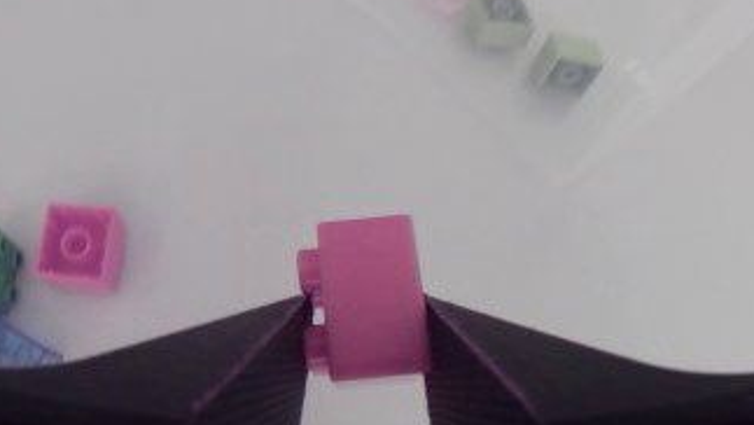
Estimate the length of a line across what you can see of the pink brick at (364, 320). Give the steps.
Actual size ≈ 3.2 cm
Edge pixels: (356, 220), (369, 376)
Size in the image = √((369 - 356)² + (376 - 220)²) = 157 px
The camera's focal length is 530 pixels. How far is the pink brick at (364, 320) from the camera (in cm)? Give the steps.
Depth = focal length × actual size / size in the image = 530 × 3.2 / 157 = 10.8 cm
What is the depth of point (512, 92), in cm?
25.1
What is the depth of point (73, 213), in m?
0.193
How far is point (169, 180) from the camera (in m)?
0.231
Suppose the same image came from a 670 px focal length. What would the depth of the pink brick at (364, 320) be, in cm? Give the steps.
Depth = focal length × actual size / size in the image = 670 × 3.2 / 157 = 13.7 cm
